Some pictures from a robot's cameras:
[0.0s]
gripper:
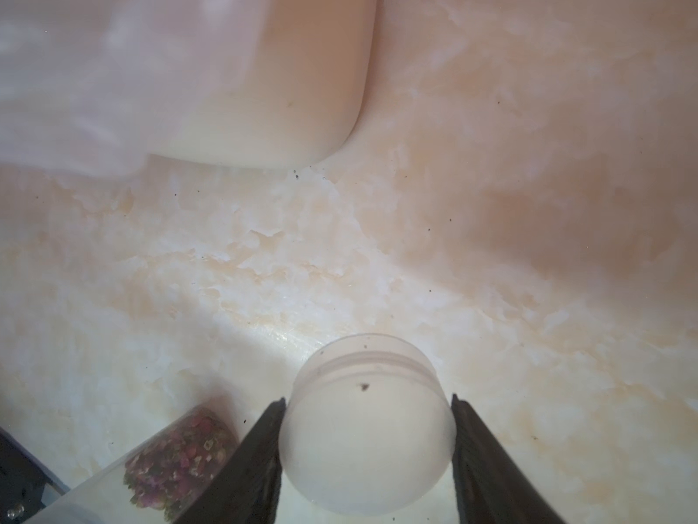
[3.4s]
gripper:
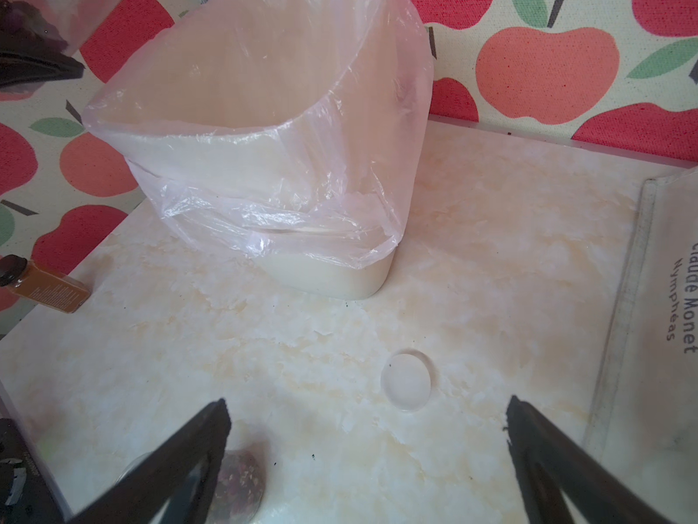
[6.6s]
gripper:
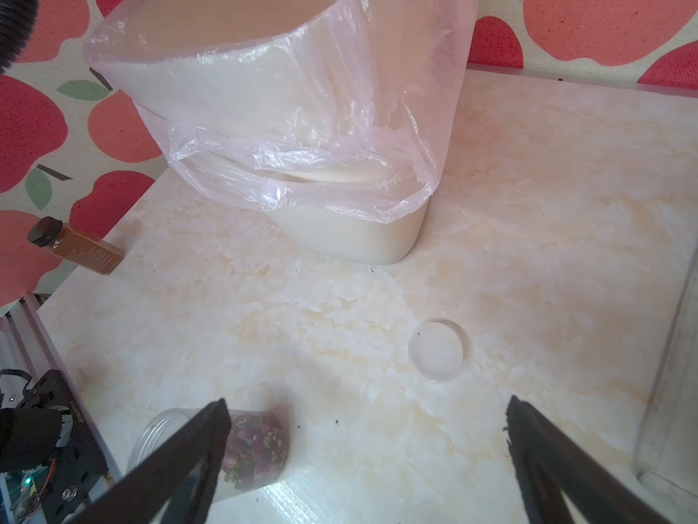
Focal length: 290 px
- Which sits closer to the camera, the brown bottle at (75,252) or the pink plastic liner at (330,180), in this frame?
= pink plastic liner
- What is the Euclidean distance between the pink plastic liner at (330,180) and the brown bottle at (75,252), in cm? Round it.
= 52
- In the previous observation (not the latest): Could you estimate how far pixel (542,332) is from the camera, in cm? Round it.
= 32
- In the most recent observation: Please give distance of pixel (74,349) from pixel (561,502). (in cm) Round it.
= 64
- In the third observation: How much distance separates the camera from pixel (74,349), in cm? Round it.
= 49
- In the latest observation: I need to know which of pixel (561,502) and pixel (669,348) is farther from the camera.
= pixel (669,348)
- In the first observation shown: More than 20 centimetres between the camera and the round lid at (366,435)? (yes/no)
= no
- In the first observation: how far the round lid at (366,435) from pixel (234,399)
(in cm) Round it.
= 19
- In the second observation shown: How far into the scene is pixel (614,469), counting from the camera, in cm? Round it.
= 25
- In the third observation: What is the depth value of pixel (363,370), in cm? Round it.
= 32
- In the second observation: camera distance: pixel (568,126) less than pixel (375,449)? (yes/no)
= no
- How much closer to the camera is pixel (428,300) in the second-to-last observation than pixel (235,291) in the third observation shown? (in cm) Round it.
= 6
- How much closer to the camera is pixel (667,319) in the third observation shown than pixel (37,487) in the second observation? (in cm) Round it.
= 14
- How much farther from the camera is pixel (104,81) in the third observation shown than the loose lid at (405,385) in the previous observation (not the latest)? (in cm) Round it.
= 22
